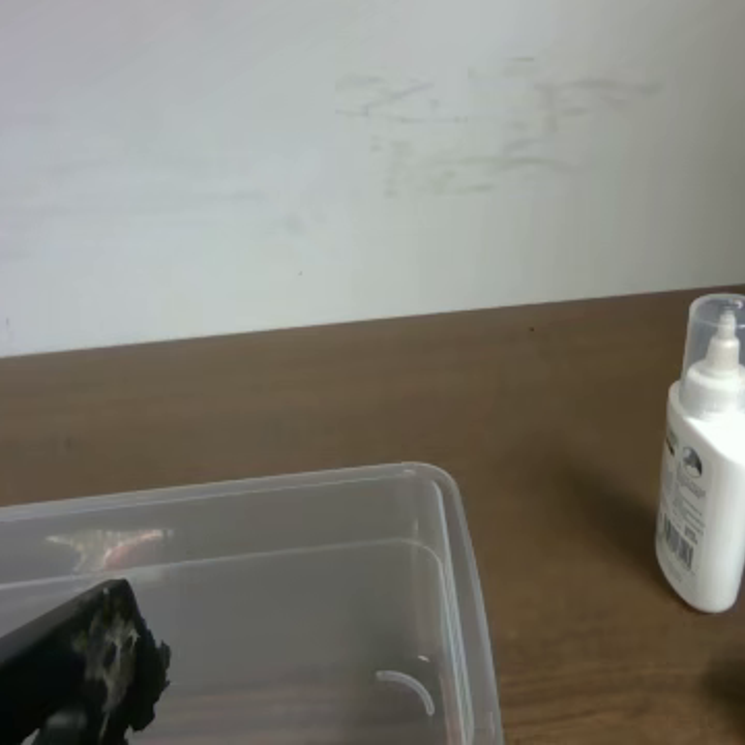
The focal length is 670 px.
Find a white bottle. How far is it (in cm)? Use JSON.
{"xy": [712, 454], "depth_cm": 26.8}
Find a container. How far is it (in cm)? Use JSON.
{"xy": [299, 576], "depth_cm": 27.5}
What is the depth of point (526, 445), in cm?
43.5
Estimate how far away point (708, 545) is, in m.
0.290
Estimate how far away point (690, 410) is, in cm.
27.5
